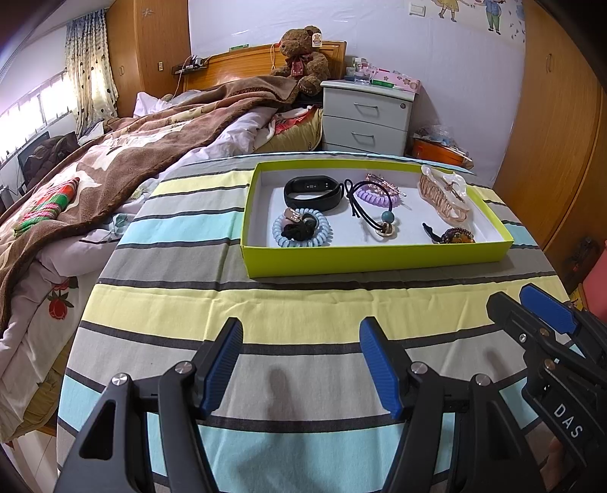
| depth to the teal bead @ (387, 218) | 21 centimetres |
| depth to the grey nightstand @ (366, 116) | 81 centimetres |
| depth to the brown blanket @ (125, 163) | 47 centimetres |
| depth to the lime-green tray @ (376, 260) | 17 centimetres |
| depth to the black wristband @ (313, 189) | 26 centimetres |
